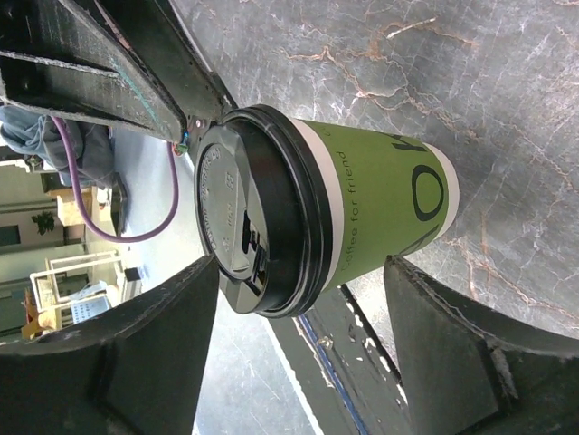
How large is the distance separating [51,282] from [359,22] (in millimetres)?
4454

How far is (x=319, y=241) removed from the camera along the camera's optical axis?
0.14 metres

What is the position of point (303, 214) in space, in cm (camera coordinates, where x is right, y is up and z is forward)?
(0.5, 0.1, 13.4)

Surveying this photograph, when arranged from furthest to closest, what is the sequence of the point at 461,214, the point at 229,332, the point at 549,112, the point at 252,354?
the point at 229,332 → the point at 252,354 → the point at 461,214 → the point at 549,112

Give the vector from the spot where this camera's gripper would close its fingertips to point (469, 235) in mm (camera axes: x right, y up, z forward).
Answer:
(92, 8, 54)

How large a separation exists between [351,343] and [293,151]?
0.20 metres

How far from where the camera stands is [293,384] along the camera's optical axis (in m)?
0.36

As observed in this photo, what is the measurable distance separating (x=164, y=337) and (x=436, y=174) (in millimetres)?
150

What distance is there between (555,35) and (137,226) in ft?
2.37

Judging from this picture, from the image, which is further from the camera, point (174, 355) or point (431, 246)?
point (431, 246)

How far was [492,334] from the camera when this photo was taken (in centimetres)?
7.2

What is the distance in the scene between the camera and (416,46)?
0.22 metres

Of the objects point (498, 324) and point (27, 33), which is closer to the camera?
point (498, 324)

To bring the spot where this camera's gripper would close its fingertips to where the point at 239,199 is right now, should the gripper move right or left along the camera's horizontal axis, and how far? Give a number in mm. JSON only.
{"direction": "left", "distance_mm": 23}

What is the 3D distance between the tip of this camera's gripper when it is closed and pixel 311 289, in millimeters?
12

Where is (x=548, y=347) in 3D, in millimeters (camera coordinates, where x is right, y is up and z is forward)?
(43, -21, 62)

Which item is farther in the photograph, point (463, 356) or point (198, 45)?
point (198, 45)

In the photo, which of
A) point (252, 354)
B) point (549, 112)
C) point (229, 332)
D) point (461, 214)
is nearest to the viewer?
point (549, 112)

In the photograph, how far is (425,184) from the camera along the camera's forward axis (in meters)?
0.18

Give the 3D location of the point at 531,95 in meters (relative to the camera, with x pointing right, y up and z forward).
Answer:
(0.109, 0.055, 0.171)

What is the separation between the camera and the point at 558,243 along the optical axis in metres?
0.17

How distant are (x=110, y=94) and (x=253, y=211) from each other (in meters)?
0.10

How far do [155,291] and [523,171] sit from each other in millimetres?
167

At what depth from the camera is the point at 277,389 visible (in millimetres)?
389

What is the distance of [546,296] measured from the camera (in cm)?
17.5

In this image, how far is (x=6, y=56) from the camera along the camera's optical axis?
168mm

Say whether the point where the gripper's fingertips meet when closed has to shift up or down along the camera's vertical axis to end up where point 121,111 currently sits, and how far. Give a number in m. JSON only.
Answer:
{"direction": "up", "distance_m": 0.066}
